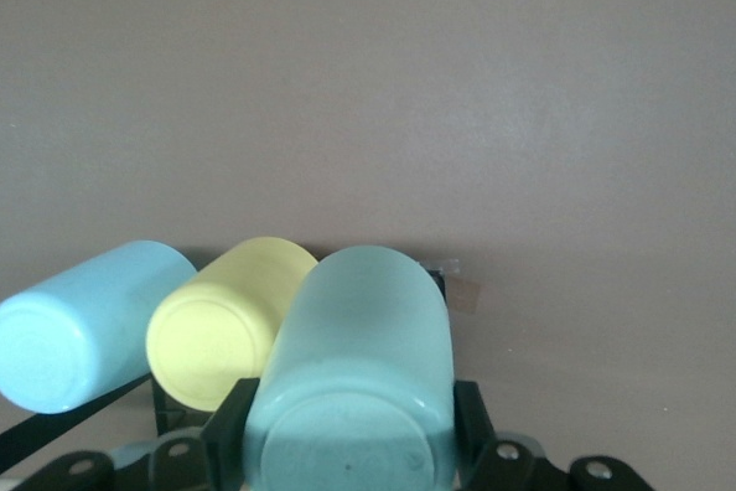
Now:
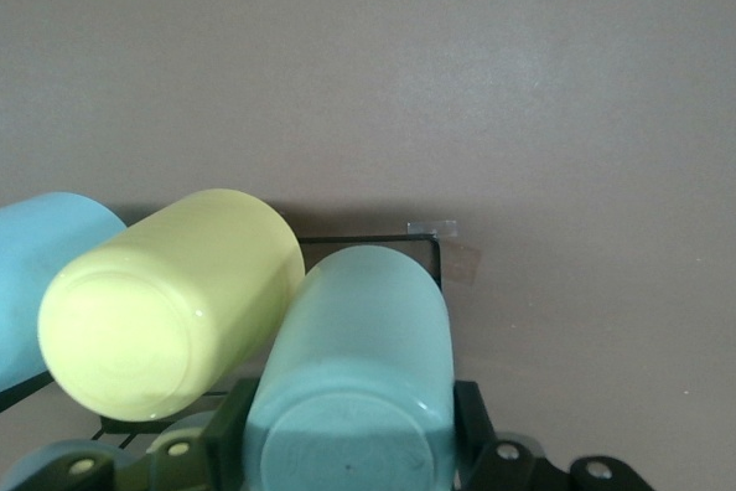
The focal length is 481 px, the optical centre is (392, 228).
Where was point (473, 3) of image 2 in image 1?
[469, 81]
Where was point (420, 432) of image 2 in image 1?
moved
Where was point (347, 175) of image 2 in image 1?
[367, 222]
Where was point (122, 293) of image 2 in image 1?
[208, 315]
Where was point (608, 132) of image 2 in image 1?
[585, 183]
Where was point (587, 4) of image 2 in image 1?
[563, 80]
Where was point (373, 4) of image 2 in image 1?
[387, 84]
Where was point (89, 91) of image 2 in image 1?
[158, 155]
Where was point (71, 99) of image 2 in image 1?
[142, 162]
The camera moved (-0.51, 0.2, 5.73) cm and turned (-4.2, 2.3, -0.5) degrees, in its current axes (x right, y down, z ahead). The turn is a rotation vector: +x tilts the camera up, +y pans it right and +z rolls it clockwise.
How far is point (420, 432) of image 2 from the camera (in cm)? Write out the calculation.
Same point in image 1: it moved, so can't triangulate
Depth ≈ 11.6 cm
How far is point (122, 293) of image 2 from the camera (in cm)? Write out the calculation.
Same point in image 1: (208, 315)
Lens distortion: small
Without the rotation = (208, 315) rotated by (4.2, -2.3, 0.5) degrees = (187, 278)
Disparity in x = 187 − 122 = 65 px
Pixels from centre = 187 − 392 = -205 px
Depth = (focal length × move right − pixels from centre × move ahead) ÷ disparity = (481 × (-0.51) − (-205) × 5.73) ÷ 65 = (-245.31 − (-1174.65)) ÷ 65 = 929.34 ÷ 65 = 14.3 cm
